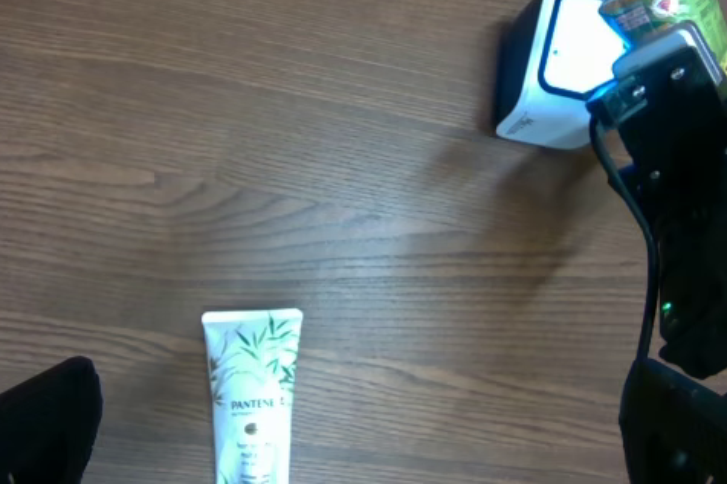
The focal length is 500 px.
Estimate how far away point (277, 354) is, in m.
0.383
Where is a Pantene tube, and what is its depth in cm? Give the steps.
Position in the image: (252, 336)
Edge pixels: (213, 396), (292, 396)
Apparent size = 292 - 213 = 79 px
Real size ≈ 5.9 cm
Distance = focal length · real size / apparent size = 500 · 5.9 / 79 = 37.3 cm
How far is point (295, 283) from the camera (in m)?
0.406
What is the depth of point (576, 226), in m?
0.462
